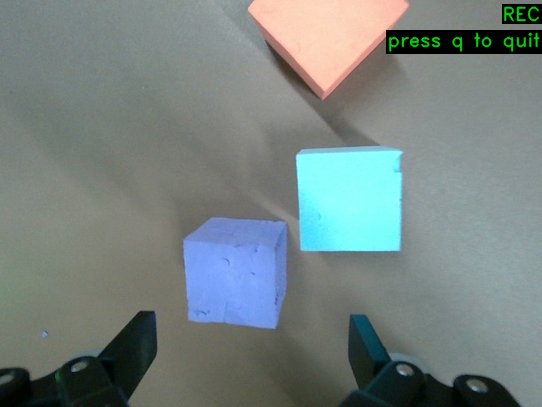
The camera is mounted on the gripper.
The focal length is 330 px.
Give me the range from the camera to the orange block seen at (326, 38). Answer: Approximately 173 mm
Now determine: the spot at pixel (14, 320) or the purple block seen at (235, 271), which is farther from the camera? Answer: The spot at pixel (14, 320)
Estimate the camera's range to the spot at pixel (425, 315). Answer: Approximately 261 mm
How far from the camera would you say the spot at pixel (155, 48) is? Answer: Approximately 245 mm
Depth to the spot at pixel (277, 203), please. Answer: Approximately 258 mm
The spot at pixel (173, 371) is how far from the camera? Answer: Approximately 308 mm
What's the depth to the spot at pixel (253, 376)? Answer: Approximately 296 mm
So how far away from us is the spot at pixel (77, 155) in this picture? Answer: Approximately 273 mm
